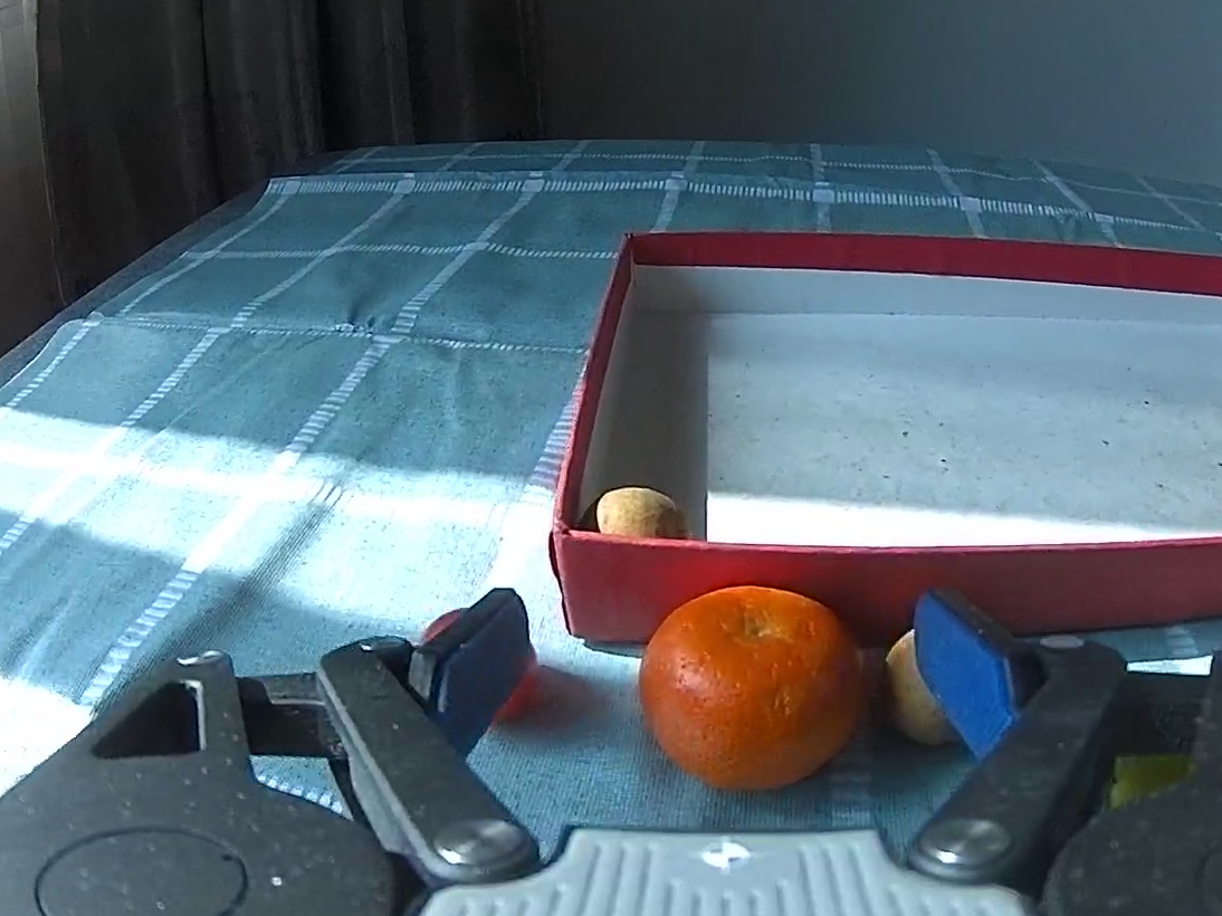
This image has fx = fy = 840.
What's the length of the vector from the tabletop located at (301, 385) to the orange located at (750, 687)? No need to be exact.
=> around 22 cm
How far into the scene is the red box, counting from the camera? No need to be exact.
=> around 18 cm
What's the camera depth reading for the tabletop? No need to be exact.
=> around 29 cm
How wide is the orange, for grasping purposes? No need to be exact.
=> around 4 cm
